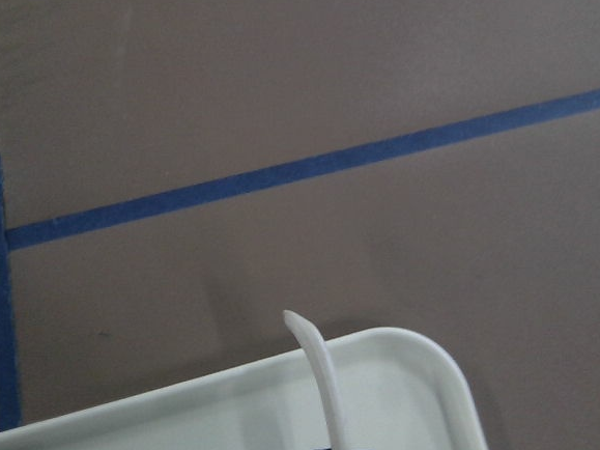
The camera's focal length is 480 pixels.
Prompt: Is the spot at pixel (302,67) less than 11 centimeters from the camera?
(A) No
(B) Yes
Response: (A)

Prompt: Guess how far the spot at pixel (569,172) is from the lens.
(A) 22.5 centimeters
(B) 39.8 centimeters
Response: (A)

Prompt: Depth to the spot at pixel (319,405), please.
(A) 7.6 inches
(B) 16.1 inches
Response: (A)

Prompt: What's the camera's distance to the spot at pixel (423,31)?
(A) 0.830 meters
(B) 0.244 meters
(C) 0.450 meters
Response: (B)

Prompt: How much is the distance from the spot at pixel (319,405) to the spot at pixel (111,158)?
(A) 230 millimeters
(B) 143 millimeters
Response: (B)

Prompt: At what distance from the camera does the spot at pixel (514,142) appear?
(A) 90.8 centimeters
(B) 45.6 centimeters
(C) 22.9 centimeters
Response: (C)

